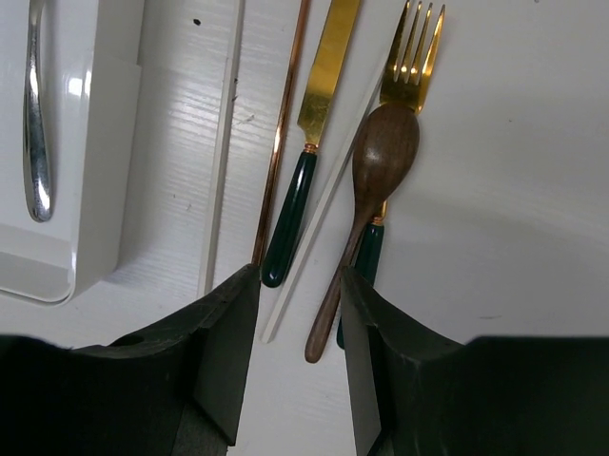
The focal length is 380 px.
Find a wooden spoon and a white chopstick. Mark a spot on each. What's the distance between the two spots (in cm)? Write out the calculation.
Wooden spoon: at (387, 137), depth ≈ 18.9 cm
White chopstick: at (368, 99), depth ≈ 19.5 cm
Difference across the image ≈ 2.3 cm
Depth difference = 19.5 - 18.9 = 0.6 cm
Straight-line distance = √(difference across the image² + depth difference²) = √(2.3² + 0.6²) = 2.4 cm
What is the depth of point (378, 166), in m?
0.192
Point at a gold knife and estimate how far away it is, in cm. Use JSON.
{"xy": [324, 73], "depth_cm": 19.5}
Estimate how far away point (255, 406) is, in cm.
25.1
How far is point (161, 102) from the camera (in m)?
0.208
